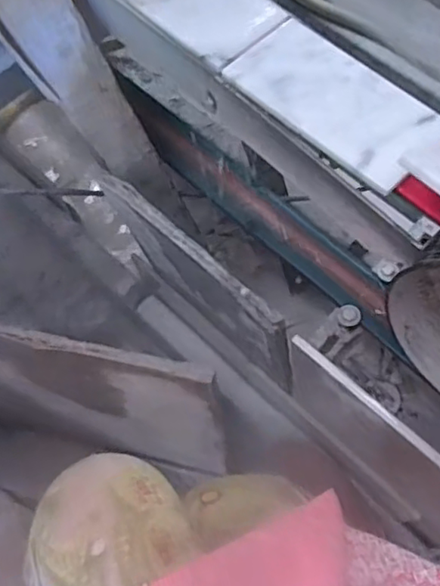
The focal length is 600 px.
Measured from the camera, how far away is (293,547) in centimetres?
45.5

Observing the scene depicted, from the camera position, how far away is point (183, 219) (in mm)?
923

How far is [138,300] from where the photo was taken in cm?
111.1

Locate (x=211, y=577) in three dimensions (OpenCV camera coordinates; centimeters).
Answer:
(-0.5, 18.5, 39.5)

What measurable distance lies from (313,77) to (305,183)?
0.323ft

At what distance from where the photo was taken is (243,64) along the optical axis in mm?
569

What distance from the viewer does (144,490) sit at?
402 mm

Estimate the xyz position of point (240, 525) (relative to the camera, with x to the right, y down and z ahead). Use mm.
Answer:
(18, 211, 550)

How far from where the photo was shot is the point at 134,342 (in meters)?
1.299

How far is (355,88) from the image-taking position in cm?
55.7

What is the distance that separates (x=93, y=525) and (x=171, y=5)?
488 mm

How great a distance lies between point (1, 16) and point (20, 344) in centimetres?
33.1

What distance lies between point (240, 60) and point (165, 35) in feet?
0.295

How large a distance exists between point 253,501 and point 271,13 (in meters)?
0.489

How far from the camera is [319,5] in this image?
4.701 ft

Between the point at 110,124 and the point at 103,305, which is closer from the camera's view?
the point at 110,124

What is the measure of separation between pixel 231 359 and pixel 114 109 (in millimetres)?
459

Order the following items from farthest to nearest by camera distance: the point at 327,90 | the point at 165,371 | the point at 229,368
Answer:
1. the point at 229,368
2. the point at 165,371
3. the point at 327,90

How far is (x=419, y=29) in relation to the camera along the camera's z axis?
68.96 inches

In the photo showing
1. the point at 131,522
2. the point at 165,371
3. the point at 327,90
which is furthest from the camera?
the point at 165,371

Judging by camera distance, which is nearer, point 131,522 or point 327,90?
point 131,522

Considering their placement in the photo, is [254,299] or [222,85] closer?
[222,85]

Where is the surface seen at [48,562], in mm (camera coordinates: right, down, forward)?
(-108, 171, 389)
